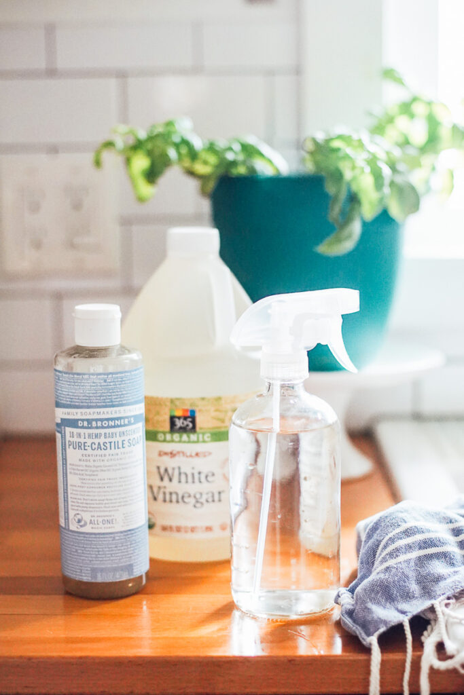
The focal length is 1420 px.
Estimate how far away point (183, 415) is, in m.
1.103
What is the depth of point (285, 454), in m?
1.026
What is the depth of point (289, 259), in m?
1.194
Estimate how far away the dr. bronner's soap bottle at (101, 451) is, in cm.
101.9
